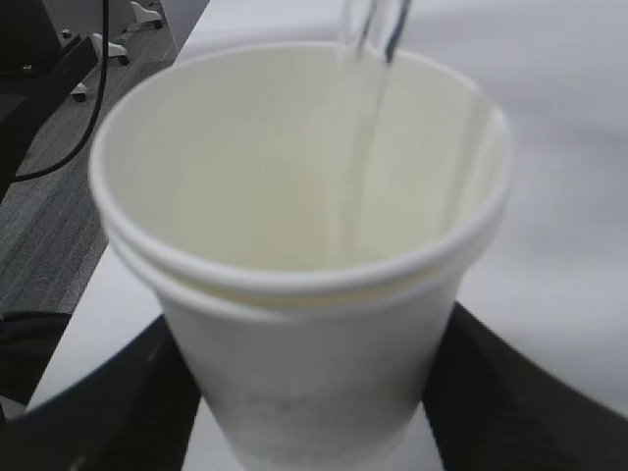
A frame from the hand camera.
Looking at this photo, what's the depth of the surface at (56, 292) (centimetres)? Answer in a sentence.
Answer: Measured from the camera, the surface at (56, 292) is 143.0 centimetres away.
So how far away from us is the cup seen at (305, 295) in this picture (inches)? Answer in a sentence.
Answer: Measured from the camera, the cup seen at (305, 295) is 2.8 inches away.
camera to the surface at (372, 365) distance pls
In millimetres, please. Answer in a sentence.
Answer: The range from the camera to the surface at (372, 365) is 86 millimetres.
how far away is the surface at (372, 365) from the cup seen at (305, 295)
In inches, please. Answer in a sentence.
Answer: A string stretched from the cup seen at (305, 295) to the surface at (372, 365) would measure 1.0 inches.
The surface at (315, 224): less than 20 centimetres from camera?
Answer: yes
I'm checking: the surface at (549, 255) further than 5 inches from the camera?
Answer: yes
